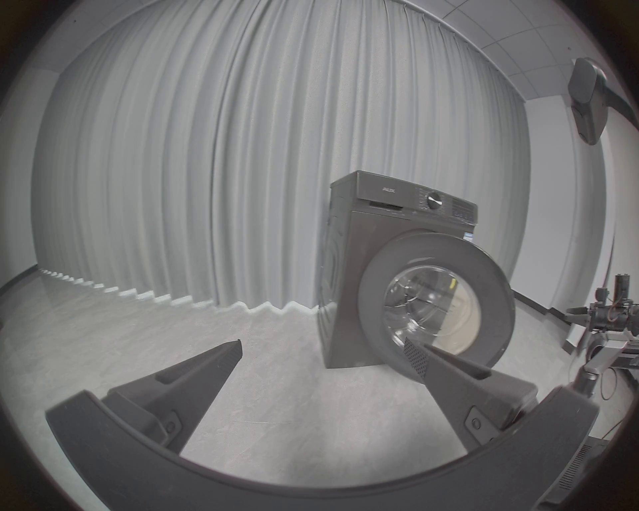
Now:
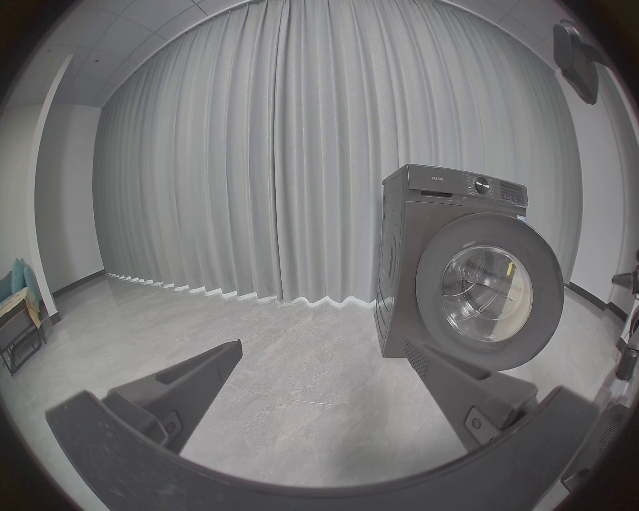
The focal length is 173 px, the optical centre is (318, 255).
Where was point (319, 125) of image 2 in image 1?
[272, 117]
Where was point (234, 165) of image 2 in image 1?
[172, 151]
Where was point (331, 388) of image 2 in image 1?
[273, 405]
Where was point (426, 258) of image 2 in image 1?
[369, 273]
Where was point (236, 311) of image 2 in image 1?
[168, 319]
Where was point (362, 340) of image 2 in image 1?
[304, 349]
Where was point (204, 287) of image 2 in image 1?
[134, 289]
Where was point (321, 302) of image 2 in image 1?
[261, 308]
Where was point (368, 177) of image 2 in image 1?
[316, 178]
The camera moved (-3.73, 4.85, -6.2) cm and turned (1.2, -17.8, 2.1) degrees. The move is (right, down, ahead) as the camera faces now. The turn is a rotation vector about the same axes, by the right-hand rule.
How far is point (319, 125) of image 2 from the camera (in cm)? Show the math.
In image 1: (272, 117)
Lens distortion: too large to triangulate
Depth ≈ 93.1 cm
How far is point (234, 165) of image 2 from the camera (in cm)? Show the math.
In image 1: (172, 151)
Lens distortion: too large to triangulate
Depth ≈ 103.1 cm
